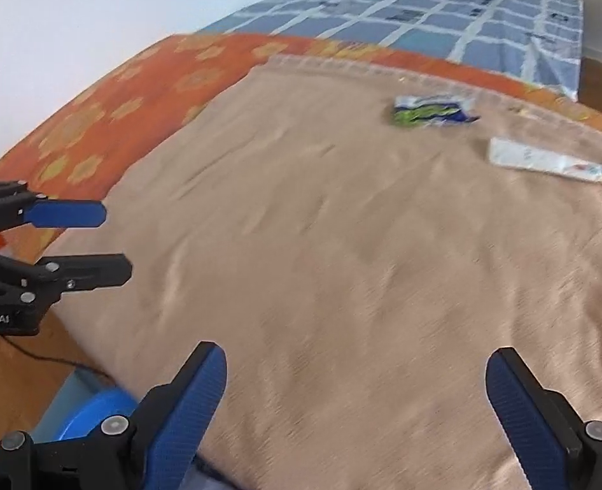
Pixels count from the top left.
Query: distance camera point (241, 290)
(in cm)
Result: Roughly 33.0 cm.
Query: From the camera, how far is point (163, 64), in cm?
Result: Approximately 77.2 cm.
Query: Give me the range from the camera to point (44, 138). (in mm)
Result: Around 674 mm.
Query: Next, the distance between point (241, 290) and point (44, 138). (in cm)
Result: About 65.6 cm apart.
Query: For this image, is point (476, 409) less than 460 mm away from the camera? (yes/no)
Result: Yes
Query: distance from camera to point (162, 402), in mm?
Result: Roughly 85 mm.
